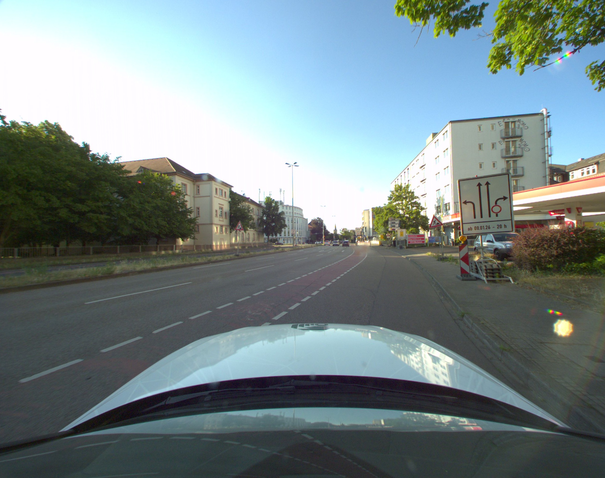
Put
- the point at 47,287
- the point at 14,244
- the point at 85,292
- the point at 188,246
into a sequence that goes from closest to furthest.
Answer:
the point at 85,292 < the point at 47,287 < the point at 14,244 < the point at 188,246

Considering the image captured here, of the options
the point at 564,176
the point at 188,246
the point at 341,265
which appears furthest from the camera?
the point at 564,176

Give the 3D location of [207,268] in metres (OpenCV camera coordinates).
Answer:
(-5.35, 1.63, 12.27)

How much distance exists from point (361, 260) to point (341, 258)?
8.49 feet

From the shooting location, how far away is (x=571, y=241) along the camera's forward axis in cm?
714

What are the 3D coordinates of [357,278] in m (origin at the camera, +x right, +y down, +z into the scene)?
(2.01, 1.60, 9.04)

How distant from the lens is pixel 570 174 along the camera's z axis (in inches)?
2149

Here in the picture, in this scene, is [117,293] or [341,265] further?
[341,265]

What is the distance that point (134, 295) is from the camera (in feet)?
20.4

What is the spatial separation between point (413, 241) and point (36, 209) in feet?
137

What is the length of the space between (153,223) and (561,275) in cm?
3035

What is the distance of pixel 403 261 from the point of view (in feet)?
53.7

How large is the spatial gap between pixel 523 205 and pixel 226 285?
2164 cm

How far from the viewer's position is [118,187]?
23732 mm

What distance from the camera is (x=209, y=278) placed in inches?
355

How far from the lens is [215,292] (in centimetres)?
662

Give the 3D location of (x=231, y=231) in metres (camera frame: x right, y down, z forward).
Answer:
(-18.14, -1.49, 54.44)

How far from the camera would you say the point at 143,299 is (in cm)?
587

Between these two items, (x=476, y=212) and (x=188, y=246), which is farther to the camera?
(x=188, y=246)

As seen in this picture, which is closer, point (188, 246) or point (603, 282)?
point (603, 282)

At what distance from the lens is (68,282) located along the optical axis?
302 inches

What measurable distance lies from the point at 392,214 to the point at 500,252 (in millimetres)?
31580

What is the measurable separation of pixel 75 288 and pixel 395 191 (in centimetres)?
4046
